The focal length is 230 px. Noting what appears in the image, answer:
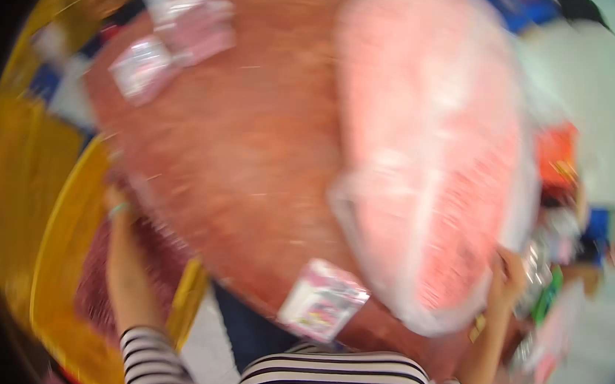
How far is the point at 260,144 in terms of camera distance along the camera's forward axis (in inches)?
11.20

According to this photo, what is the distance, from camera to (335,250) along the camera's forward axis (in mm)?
293

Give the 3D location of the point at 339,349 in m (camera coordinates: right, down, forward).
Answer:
(0.045, 0.259, 0.304)

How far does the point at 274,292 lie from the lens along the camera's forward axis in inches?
11.43

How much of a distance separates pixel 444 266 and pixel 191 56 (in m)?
0.519

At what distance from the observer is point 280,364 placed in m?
0.230

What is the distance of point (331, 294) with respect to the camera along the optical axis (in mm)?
286

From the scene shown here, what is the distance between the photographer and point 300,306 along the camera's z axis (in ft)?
0.910

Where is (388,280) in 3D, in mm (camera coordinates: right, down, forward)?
(103, 116, 265)

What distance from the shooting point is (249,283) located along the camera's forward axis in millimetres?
285

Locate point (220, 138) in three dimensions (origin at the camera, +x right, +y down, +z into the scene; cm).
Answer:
(-11.6, -7.0, 27.7)

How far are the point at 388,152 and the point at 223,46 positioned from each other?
0.280 m

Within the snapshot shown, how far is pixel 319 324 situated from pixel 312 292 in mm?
52

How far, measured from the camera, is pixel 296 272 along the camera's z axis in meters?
0.295

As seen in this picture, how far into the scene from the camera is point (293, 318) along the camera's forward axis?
277mm
